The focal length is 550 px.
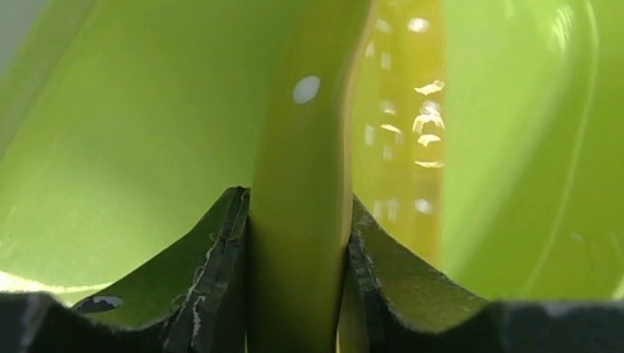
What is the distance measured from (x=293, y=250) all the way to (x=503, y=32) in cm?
23.3

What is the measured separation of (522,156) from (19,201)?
0.257 meters

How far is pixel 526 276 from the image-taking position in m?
0.301

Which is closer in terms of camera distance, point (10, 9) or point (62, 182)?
point (10, 9)

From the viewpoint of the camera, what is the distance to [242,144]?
238 mm

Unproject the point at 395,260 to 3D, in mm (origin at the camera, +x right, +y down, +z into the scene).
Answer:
(14, 14, 94)

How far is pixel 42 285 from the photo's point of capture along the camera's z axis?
8.47 inches

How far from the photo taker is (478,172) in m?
0.314

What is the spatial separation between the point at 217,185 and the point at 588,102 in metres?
0.207

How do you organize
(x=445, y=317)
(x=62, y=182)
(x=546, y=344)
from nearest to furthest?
(x=546, y=344)
(x=445, y=317)
(x=62, y=182)

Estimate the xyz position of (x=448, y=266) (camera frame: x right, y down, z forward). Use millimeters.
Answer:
(78, 51, 321)

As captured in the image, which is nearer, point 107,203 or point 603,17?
point 107,203

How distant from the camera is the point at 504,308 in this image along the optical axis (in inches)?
1.37

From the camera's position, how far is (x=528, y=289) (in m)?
0.299

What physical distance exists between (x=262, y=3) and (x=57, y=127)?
9.3 cm

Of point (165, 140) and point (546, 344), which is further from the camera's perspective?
point (165, 140)

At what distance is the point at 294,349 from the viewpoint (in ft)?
0.350

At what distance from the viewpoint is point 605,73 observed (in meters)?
0.295

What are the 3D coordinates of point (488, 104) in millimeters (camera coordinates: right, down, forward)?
(97, -40, 302)

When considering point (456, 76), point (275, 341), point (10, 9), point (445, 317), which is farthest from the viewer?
point (456, 76)

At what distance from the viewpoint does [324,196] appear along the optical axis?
102 millimetres

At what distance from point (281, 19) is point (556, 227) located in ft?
0.606

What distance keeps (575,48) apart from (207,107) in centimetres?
21.1
